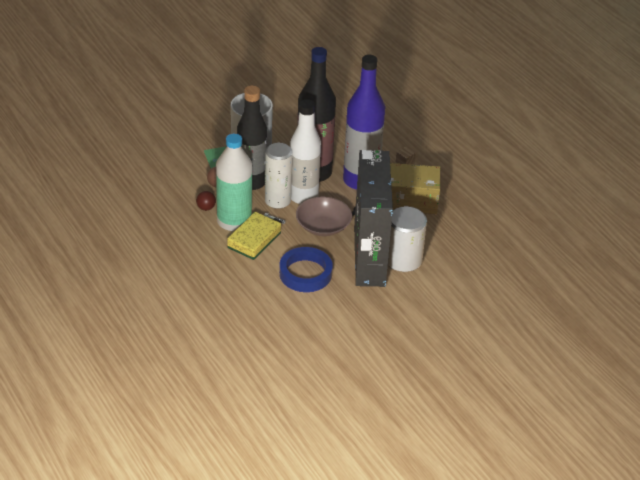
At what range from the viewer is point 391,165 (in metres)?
2.991

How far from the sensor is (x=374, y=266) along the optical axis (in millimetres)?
2786

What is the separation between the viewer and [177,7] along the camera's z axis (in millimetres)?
3509

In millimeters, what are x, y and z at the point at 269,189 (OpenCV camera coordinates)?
(-101, -101, 2950)

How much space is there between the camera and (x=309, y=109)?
285.2 centimetres

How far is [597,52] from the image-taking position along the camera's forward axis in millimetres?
3433

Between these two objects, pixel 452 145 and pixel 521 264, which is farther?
pixel 452 145

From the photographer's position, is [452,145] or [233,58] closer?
[452,145]

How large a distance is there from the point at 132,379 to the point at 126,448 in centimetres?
15.8

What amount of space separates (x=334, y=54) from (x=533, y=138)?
518mm

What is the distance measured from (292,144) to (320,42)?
0.580 metres

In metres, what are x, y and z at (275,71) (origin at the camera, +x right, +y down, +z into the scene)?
(-0.101, -0.381, 3.331)

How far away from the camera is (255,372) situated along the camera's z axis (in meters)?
2.646

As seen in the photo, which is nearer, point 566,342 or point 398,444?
point 398,444

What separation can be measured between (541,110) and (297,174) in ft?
2.093

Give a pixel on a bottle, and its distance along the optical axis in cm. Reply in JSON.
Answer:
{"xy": [254, 135], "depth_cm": 292.8}

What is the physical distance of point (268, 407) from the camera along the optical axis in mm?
2586

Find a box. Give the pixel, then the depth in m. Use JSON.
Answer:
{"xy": [372, 218], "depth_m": 2.705}

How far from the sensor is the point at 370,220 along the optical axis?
2708mm
